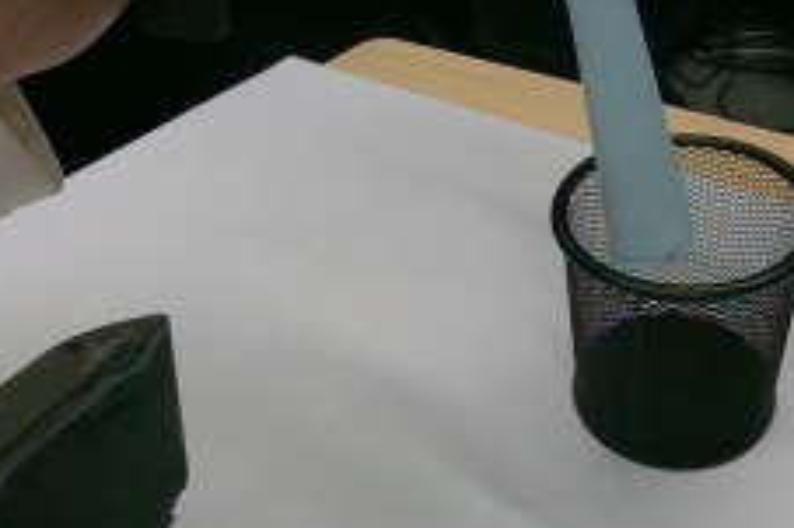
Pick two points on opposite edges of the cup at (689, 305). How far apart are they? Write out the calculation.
True span ≈ 12.5 cm
Edges: (689, 138), (689, 466)
Apparent span = 466 - 138 = 328 px
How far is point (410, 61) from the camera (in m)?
0.65
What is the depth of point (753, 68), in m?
1.83
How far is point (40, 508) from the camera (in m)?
0.06
